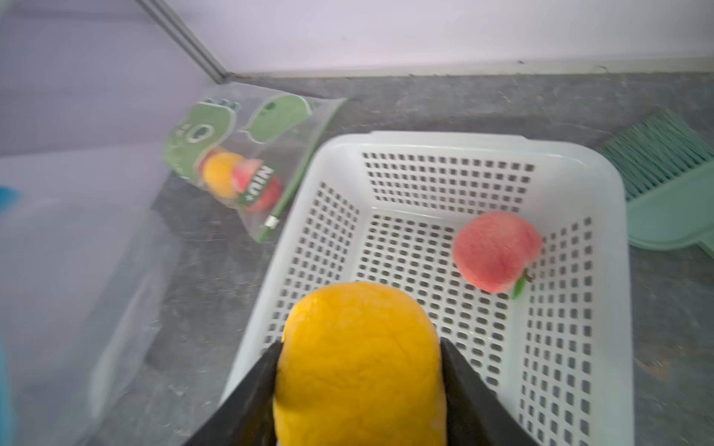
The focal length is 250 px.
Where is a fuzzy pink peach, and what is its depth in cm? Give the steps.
Position in the image: (496, 250)
Edges: (482, 290), (509, 212)
Size in the image = √((509 - 482)² + (290 - 212)²) = 83 px
Actual size ≈ 7.2 cm
Distance = focal length · actual size / size in the image = 250 · 7.2 / 83 = 21.7 cm
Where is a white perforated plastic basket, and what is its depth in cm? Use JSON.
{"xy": [579, 162], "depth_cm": 18.9}
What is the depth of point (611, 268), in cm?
15.9
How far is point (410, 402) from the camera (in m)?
0.071
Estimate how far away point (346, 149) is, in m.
0.281
